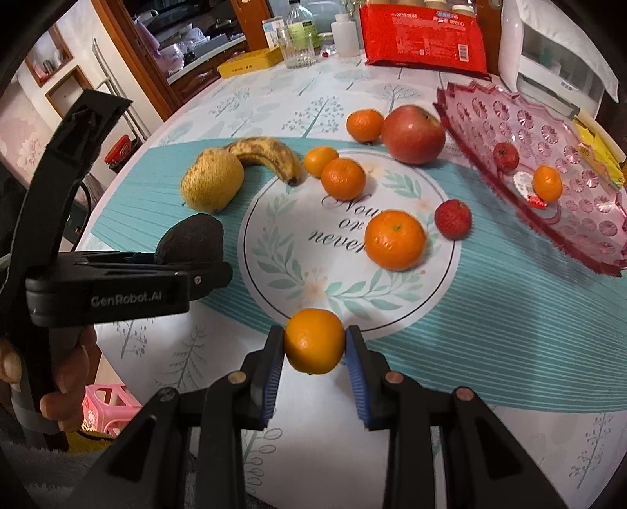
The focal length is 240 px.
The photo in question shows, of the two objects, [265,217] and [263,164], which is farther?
[263,164]

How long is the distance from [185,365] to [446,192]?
293mm

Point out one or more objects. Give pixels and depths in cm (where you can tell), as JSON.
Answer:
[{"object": "small tangerine", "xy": [314, 340], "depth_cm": 10.3}, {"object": "yellow box", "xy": [250, 63]}, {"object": "pink glass fruit dish", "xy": [489, 117]}, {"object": "white appliance", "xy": [556, 78]}, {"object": "avocado", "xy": [192, 237], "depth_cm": 16.0}, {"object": "red packet", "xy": [421, 33]}]

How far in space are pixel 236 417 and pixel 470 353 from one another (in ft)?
0.526

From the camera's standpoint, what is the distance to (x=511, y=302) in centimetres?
14.6

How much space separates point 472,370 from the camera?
13.5 cm

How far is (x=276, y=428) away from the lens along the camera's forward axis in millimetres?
146

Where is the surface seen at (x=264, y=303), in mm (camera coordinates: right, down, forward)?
(-40, 28, 189)

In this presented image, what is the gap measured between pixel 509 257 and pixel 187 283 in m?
0.242

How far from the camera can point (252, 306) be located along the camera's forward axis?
190 millimetres

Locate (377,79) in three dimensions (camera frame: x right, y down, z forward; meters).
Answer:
(0.118, -0.353, 0.330)

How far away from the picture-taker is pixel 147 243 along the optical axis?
25.4 centimetres

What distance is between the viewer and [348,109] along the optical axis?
0.951 ft

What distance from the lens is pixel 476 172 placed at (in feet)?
0.670

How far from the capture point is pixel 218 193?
8.36 inches

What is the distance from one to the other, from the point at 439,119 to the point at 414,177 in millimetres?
144

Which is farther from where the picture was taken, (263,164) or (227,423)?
(263,164)

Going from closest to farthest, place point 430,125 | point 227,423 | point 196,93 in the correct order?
1. point 227,423
2. point 430,125
3. point 196,93
